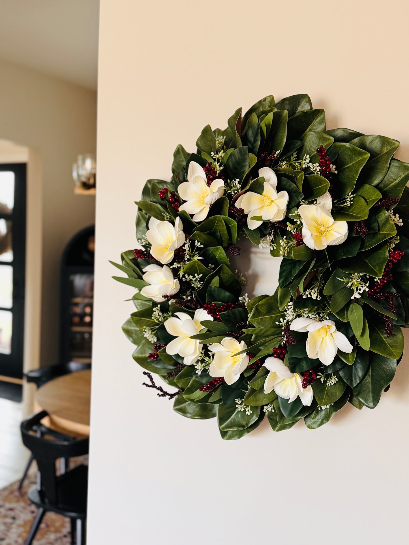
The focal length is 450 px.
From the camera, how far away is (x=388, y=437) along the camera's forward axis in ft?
2.55

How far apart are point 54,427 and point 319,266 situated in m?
2.03

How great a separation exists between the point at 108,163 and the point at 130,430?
62 centimetres

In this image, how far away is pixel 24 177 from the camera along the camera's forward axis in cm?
446

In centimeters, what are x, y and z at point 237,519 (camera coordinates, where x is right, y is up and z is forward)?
(7, -50, 91)

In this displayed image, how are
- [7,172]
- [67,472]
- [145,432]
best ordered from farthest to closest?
[7,172] > [67,472] > [145,432]

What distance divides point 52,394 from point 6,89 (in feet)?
7.88

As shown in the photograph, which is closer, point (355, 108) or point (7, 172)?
point (355, 108)

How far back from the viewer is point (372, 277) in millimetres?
707

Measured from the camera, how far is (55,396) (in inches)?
99.2

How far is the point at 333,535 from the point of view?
82 cm

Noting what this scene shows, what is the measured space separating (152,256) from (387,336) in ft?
1.50

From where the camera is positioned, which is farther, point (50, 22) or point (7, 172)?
point (7, 172)

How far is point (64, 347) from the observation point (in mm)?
3949

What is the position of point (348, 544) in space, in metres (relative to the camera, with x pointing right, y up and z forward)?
(0.26, -0.49, 0.81)

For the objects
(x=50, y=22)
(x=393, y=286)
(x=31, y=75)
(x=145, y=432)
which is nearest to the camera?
(x=393, y=286)

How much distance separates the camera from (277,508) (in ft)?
2.86

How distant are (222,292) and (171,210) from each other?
7.3 inches

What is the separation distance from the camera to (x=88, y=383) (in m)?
2.77

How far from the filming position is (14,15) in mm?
2777

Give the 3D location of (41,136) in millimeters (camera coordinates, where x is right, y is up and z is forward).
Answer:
(-1383, 1159, 3824)

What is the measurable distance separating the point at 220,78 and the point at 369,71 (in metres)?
0.29

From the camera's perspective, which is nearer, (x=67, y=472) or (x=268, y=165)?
(x=268, y=165)
